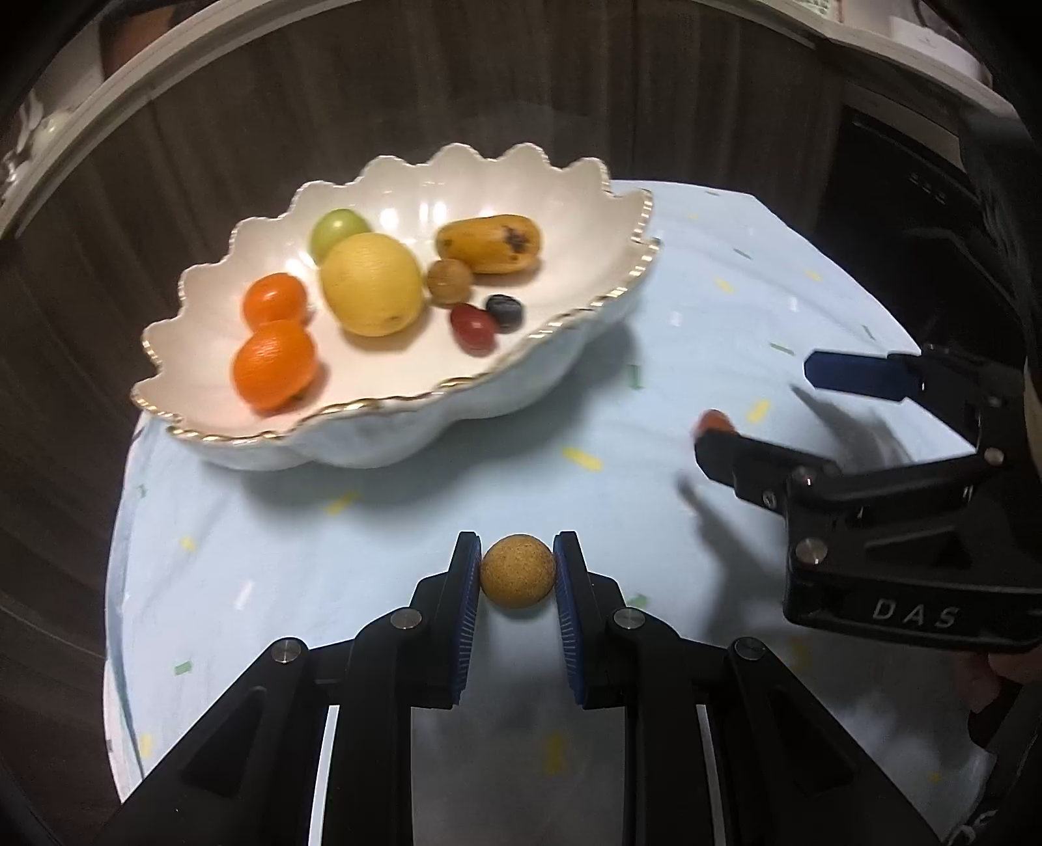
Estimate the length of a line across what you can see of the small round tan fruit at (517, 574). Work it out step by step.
True size ≈ 2.2 cm
Opposite edges: (517, 534), (517, 608)
Apparent size = 608 - 534 = 74 px
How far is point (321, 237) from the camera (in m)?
0.220
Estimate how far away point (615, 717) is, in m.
0.103
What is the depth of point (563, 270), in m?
0.217
